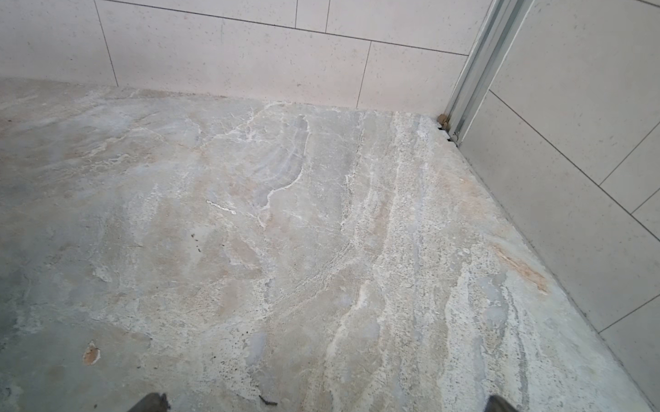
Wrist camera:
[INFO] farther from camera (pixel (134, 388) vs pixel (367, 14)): pixel (367, 14)
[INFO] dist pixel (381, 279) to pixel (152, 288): 6.1 inches
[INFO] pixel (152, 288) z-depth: 7.6 inches
